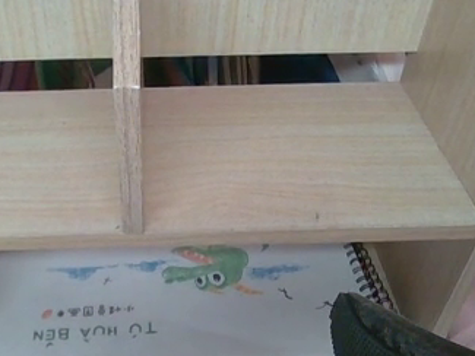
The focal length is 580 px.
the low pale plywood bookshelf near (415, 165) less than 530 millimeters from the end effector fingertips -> Yes
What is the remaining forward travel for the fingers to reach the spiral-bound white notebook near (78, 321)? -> 12.9 centimeters
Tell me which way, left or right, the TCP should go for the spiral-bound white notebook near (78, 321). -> Left
